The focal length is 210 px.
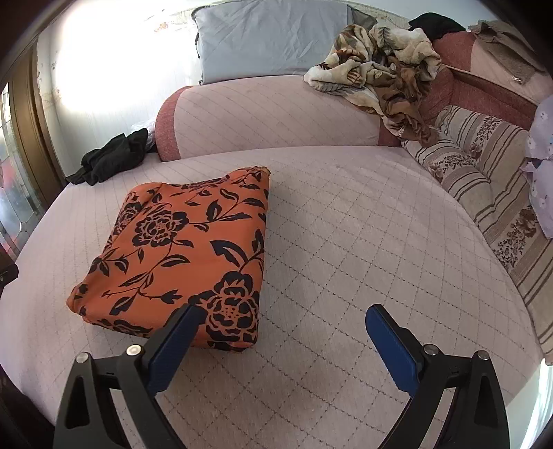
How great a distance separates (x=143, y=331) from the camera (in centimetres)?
16.1

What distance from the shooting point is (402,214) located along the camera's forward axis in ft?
1.188

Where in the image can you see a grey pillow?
(272, 38)

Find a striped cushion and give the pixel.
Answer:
(484, 165)

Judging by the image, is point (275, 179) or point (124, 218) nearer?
point (124, 218)

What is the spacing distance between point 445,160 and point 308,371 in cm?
59.8

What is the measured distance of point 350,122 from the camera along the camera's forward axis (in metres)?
0.568

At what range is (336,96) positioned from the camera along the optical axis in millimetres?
526

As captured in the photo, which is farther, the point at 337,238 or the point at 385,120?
the point at 385,120

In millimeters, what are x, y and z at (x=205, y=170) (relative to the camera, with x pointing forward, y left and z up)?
(492, 189, 182)

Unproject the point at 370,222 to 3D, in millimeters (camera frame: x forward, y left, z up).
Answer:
(346, -156, 33)

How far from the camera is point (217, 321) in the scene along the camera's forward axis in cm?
16.7

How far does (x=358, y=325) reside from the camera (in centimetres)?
22.5

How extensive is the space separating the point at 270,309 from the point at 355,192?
0.966ft

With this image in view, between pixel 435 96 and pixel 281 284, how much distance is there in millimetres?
764

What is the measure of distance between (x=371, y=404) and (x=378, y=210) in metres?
0.325

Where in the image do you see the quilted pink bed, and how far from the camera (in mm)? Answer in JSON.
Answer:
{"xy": [363, 241], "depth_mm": 318}

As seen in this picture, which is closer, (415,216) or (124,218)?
(124,218)

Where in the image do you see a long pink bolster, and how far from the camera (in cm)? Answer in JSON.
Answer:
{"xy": [269, 117], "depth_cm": 56.0}

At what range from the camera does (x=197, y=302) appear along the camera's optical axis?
0.179m

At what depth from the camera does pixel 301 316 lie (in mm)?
236
